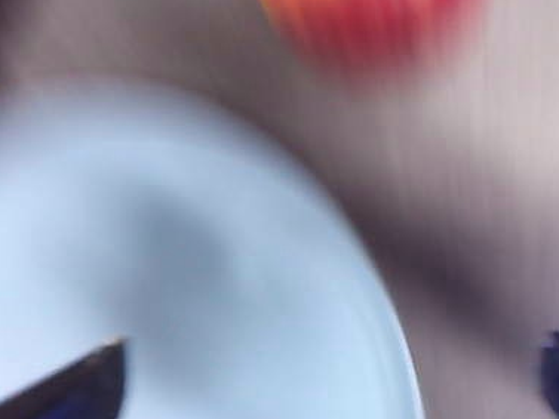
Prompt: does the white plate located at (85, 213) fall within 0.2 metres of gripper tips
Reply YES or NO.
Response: YES

